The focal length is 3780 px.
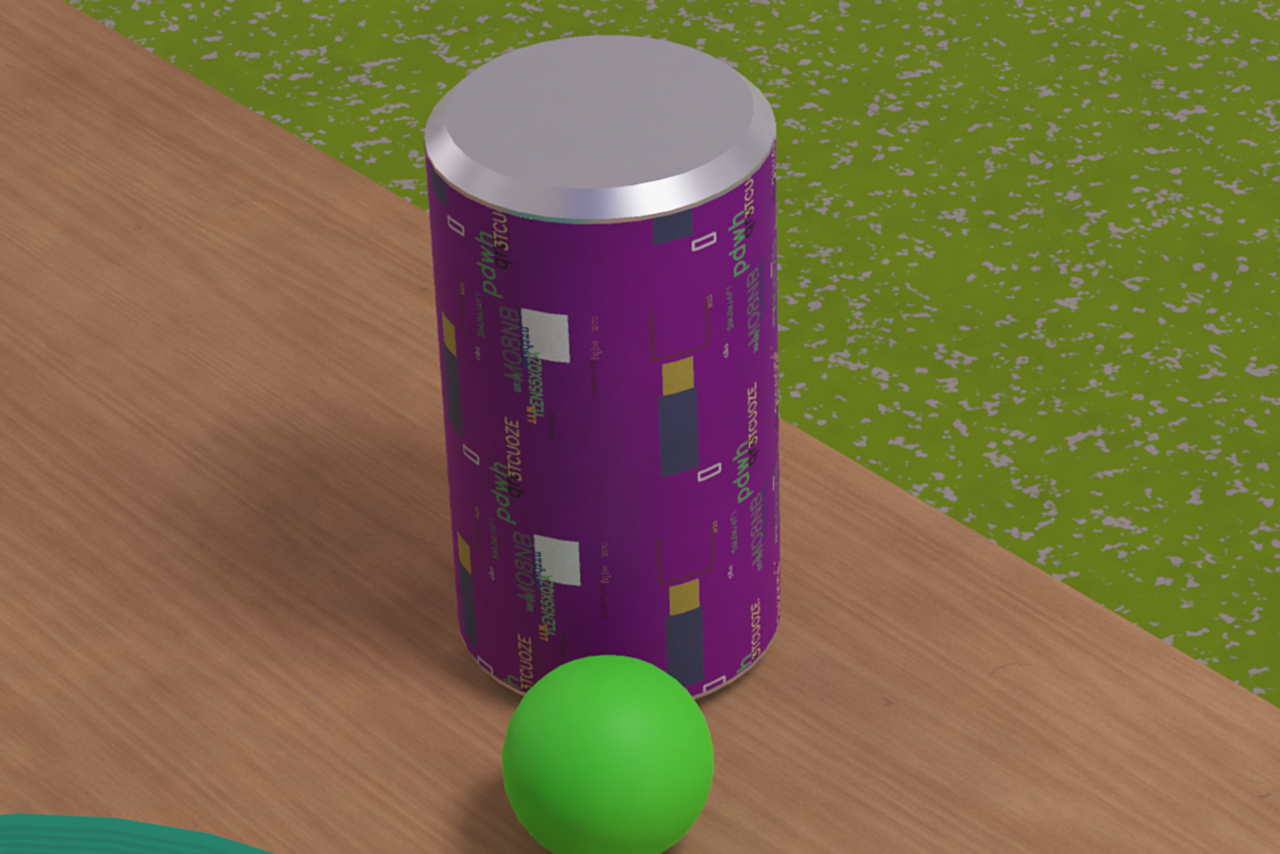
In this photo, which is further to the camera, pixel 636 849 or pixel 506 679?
pixel 506 679

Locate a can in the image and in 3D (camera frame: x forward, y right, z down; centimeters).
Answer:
(609, 358), at (69.9, -0.6, -1.3)

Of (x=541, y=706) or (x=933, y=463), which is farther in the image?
(x=933, y=463)

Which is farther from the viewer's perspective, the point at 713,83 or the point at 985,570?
the point at 985,570

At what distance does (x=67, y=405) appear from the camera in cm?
85.0

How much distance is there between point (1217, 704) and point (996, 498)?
4.873 feet

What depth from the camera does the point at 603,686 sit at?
0.70 metres

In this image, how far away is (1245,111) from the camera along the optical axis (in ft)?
8.53

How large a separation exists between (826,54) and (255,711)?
196.5 centimetres

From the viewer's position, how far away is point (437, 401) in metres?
0.85

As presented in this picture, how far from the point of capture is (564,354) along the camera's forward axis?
2.296 feet

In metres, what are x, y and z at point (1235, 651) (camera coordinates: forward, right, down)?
(2.104, 0.332, 0.125)

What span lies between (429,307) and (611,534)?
0.17 m

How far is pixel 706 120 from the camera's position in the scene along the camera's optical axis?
27.66 inches

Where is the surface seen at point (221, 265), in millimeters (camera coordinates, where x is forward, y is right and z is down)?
(897, -99, -38)

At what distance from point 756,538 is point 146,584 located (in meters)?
0.14

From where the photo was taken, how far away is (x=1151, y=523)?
2.21 metres

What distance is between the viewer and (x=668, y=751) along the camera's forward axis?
69.3 cm
